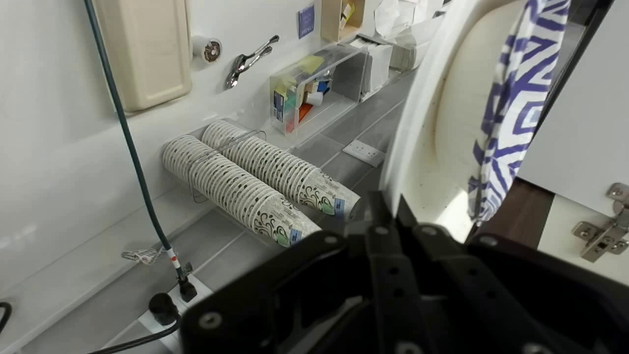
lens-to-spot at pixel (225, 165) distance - 72.4 centimeters
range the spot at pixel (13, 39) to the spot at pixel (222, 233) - 47.2 centimeters
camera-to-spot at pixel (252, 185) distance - 68.9 centimeters
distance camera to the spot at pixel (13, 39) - 47.1 centimeters
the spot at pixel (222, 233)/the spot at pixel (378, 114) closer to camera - The spot at pixel (222, 233)
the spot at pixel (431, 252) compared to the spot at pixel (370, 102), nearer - The spot at pixel (431, 252)
